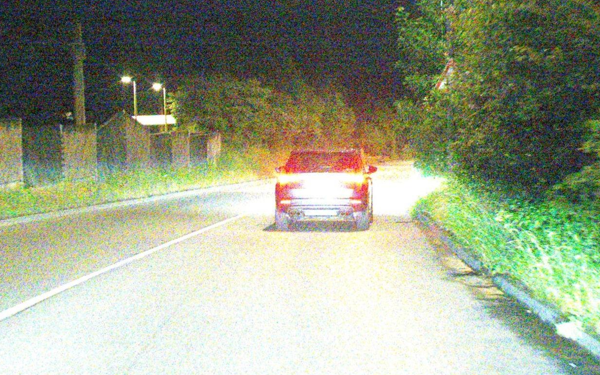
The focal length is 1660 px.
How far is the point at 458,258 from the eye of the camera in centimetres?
2368

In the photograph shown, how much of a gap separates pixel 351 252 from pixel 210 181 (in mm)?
33559

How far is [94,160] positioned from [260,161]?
29.8 m

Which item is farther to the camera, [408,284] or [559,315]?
[408,284]

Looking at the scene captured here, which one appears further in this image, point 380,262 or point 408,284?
point 380,262

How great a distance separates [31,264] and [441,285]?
5934 mm

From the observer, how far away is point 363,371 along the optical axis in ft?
37.7

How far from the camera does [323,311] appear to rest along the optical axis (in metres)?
15.8

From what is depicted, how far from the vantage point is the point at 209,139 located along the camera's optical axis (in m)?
64.8

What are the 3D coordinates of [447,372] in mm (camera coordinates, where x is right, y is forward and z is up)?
(1020, 11564, -1269)

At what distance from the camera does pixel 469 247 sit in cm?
2422

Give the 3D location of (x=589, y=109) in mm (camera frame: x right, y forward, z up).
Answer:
(2739, 15808, 739)

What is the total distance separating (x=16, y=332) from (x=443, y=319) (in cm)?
390

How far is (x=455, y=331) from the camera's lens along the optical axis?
1420cm

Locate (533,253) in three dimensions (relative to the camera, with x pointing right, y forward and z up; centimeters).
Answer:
(247, 1771, -69)

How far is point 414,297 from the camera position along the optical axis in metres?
17.4

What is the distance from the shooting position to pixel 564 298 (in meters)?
14.9

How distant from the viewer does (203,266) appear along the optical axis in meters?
21.6

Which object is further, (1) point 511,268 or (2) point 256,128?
(2) point 256,128

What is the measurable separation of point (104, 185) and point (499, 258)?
2559cm

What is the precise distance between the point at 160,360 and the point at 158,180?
127 feet

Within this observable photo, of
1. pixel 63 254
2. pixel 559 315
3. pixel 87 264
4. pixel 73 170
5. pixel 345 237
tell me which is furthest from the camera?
pixel 73 170

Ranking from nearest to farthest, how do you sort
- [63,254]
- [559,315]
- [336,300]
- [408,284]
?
[559,315] → [336,300] → [408,284] → [63,254]
